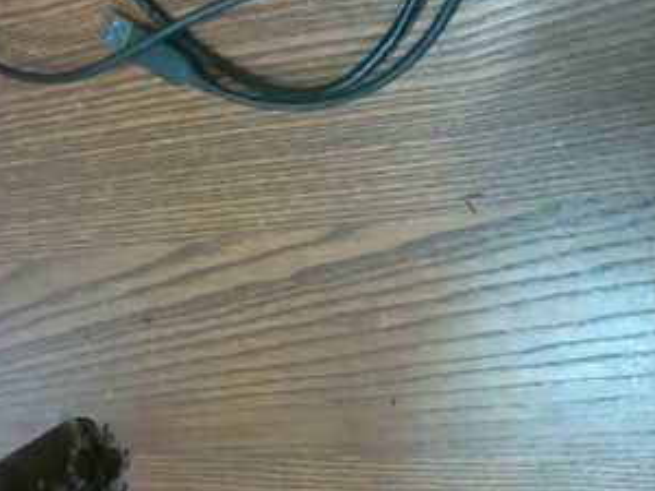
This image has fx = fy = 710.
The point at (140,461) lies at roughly 41.3 centimeters from the camera.
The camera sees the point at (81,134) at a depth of 31.8 centimeters.
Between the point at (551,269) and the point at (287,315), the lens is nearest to the point at (551,269).
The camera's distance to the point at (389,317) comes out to 29.7 centimeters.
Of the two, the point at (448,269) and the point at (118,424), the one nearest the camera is the point at (448,269).
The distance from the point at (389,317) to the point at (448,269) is 3.7 centimeters.
